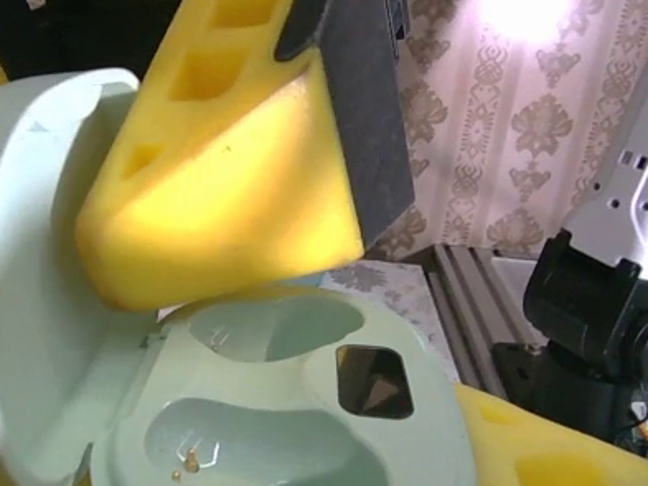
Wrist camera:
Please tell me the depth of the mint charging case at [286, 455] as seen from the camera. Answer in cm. 6.6 centimeters
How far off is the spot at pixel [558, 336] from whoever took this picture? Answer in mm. 446 millimeters
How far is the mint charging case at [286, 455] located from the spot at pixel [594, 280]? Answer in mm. 395 millimeters
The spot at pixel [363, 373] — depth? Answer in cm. 7.3 centimeters
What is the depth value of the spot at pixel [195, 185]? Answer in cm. 7.8 centimeters
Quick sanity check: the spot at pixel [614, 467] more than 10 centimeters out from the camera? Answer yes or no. No
